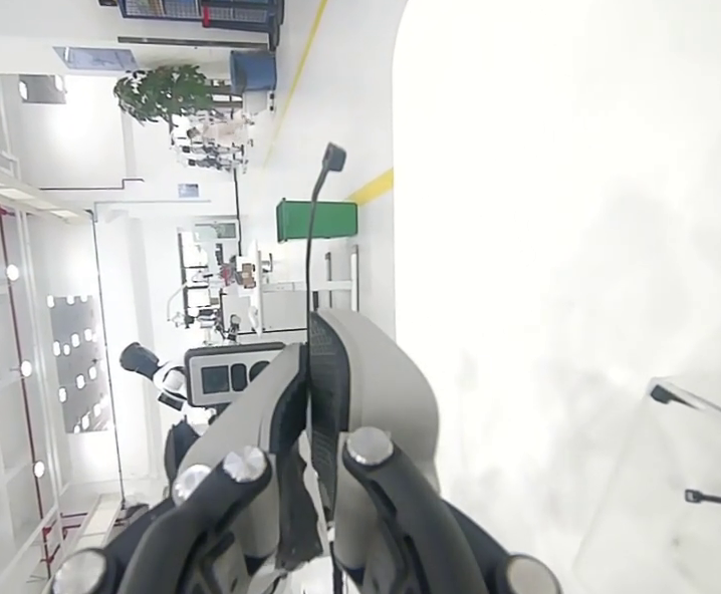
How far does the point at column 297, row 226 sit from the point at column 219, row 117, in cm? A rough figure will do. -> Approximately 341cm.
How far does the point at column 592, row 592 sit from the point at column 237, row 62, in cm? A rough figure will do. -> Approximately 495cm.
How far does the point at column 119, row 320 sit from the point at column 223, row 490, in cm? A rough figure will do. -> Approximately 691cm.
